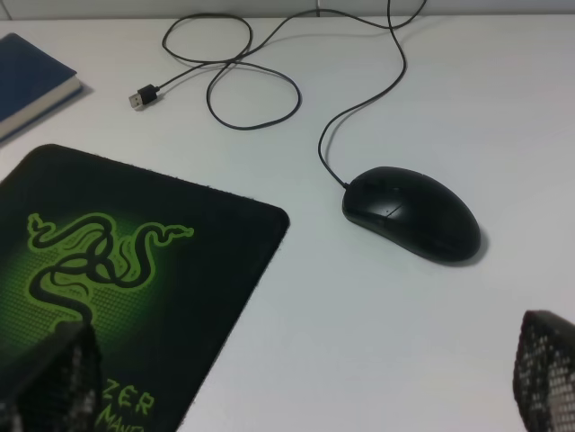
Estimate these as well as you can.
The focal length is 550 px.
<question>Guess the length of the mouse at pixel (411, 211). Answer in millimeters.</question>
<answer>approximately 112 millimeters</answer>
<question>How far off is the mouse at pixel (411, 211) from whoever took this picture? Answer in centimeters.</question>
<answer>approximately 41.4 centimeters</answer>
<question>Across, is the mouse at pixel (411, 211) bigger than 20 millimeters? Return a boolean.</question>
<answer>true</answer>
